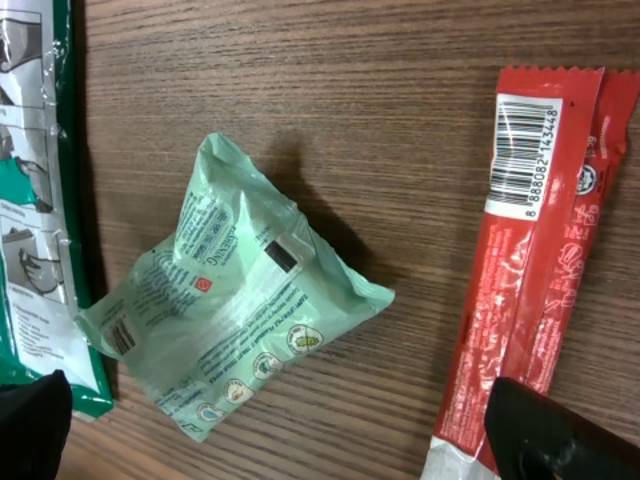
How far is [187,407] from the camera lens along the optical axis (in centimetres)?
16.7

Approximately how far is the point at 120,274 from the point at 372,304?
0.440 feet

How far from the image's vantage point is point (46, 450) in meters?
0.08

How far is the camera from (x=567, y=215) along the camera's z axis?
0.12m

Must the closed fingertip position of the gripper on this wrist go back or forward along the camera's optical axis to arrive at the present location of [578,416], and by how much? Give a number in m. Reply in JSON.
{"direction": "back", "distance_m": 0.017}

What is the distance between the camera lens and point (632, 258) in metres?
0.13

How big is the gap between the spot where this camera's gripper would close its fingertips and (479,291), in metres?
0.07

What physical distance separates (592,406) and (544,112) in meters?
0.09

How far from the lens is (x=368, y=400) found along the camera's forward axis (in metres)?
0.17

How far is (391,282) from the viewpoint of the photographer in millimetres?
156

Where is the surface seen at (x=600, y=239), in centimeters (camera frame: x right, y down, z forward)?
(7.9, 0.0, 13.0)

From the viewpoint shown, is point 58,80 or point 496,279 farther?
point 58,80

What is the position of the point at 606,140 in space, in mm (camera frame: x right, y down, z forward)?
(73, -26, 117)

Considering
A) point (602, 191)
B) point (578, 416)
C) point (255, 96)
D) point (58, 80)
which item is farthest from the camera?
point (58, 80)

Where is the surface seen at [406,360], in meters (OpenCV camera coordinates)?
(0.031, 0.044, 0.162)

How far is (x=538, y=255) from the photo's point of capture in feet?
0.41

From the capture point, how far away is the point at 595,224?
0.398 feet

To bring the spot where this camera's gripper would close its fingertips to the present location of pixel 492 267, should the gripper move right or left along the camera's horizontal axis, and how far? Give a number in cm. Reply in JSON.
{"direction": "right", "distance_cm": 5.9}

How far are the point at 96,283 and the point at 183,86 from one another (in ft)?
0.38

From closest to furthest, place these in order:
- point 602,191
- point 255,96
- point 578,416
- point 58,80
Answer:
point 578,416 < point 602,191 < point 255,96 < point 58,80

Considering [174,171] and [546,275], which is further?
[174,171]

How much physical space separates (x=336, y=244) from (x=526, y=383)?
73 millimetres

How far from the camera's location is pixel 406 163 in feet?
0.47

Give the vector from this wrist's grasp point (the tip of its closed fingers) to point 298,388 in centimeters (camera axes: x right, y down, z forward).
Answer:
(0.0, 2.9, 9.0)

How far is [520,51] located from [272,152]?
8.3cm

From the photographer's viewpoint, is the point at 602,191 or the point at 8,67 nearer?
the point at 602,191

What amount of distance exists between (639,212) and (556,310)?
3.4 centimetres
